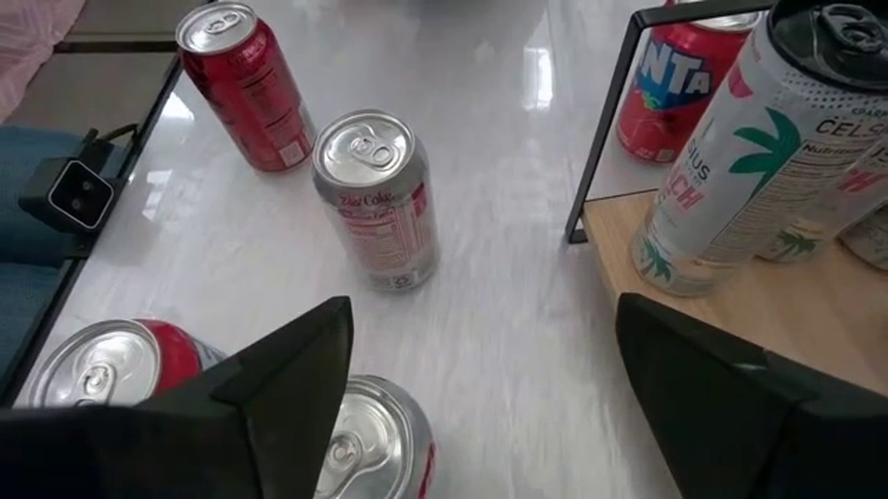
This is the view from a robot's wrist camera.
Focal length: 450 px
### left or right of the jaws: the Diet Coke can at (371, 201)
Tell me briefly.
That's left.

